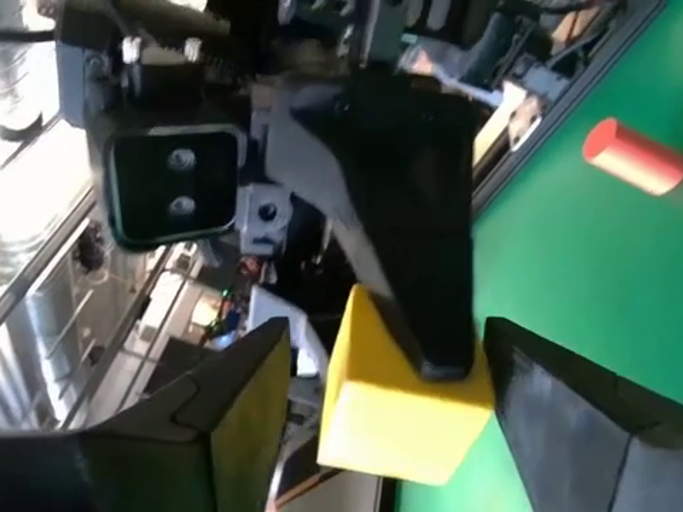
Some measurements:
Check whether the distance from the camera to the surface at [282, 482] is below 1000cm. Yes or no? yes
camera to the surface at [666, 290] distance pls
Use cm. 28.2cm
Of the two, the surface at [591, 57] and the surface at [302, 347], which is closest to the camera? the surface at [302, 347]
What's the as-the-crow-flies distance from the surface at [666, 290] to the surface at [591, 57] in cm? 26.8cm
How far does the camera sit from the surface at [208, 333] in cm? 429.6cm
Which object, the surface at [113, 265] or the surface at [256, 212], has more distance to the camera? the surface at [113, 265]
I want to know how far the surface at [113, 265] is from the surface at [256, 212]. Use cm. 465.1cm
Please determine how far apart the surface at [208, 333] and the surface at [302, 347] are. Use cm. 437.2cm
